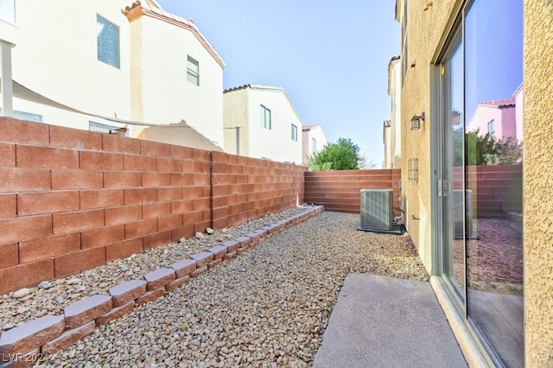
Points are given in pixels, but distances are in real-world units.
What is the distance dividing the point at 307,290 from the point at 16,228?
2877 millimetres

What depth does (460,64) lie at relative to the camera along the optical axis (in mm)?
2363

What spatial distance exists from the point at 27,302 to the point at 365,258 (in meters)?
4.04

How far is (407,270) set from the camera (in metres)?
3.53

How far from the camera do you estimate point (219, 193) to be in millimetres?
5031

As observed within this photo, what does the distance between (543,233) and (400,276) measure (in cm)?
263

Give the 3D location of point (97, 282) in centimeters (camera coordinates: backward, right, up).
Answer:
(-260, -182, -99)

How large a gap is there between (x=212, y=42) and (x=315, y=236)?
10.4 metres

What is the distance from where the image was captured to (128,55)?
8.09m

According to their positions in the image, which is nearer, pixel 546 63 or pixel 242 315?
pixel 546 63

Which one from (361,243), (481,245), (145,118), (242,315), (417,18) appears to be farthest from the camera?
(145,118)

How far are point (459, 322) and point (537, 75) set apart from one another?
1.92m

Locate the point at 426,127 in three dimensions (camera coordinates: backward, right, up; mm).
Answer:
(-3268, 1912, 722)

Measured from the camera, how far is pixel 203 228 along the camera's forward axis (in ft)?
15.2

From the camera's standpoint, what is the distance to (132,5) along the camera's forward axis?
7879 mm

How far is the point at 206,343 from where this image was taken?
2.03 m

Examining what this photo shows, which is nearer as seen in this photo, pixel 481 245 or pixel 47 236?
pixel 481 245

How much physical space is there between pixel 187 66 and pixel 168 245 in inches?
330

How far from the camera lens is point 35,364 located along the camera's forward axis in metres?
1.75

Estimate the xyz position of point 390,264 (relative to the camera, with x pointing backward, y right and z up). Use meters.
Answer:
(-3.81, 1.70, -1.20)

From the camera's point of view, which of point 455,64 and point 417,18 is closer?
point 455,64

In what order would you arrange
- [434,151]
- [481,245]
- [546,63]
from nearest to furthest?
[546,63]
[481,245]
[434,151]

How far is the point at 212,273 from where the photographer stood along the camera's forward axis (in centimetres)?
339
